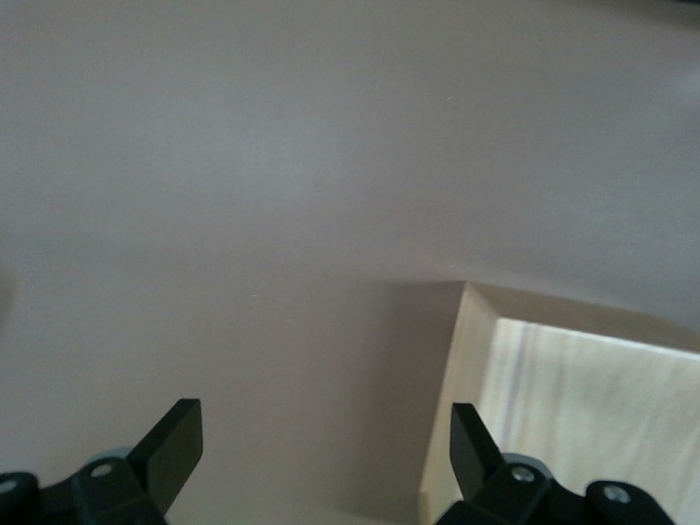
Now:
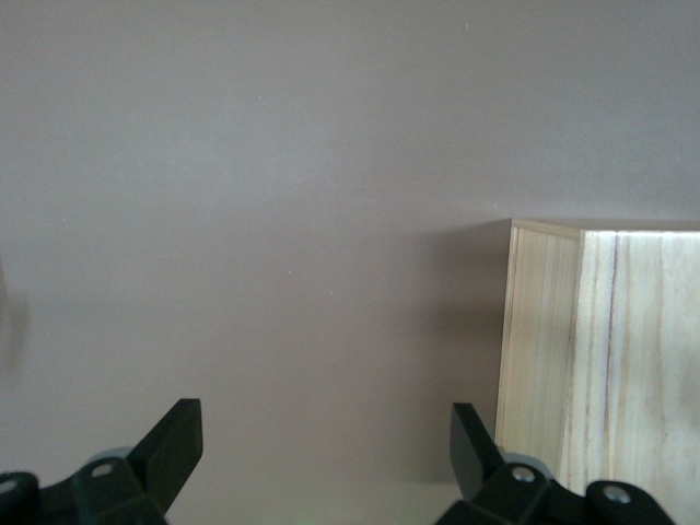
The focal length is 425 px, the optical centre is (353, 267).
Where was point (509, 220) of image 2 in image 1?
[462, 283]
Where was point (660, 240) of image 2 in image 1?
[565, 337]
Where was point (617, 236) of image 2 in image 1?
[527, 328]
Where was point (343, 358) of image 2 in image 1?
[292, 383]
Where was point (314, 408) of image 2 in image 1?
[258, 424]
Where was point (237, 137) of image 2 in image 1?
[226, 166]
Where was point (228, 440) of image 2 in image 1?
hidden
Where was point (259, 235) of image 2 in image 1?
[232, 258]
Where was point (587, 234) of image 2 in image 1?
[501, 321]
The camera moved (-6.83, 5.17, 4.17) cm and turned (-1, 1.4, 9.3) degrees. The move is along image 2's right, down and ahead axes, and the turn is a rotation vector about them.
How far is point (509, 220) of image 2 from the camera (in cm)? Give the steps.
In image 1: (462, 283)
Lens distortion: small
Corrected for the turn = (462, 283) rotated by (1, -1.4, -9.3) degrees = (452, 259)
Parallax in x = 452 − 509 = -57 px
Pixels from centre = 452 − 353 = 99 px
Depth = (focal length × move right − pixels from centre × move ahead) / parallax = (425 × (-6.83) − 99 × 4.17) / (-57) = (-2902.75 − 412.83) / (-57) = -3315.58 / (-57) = 58.2 cm
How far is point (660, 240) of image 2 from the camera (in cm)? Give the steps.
In image 1: (565, 337)
Lens distortion: small
Corrected for the turn = (565, 337) rotated by (1, -1.4, -9.3) degrees = (560, 295)
Parallax in x = 560 − 660 = -100 px
Pixels from centre = 560 − 353 = 207 px
Depth = (focal length × move right − pixels from centre × move ahead) / parallax = (425 × (-6.83) − 207 × 4.17) / (-100) = (-2902.75 − 863.19) / (-100) = -3765.94 / (-100) = 37.7 cm
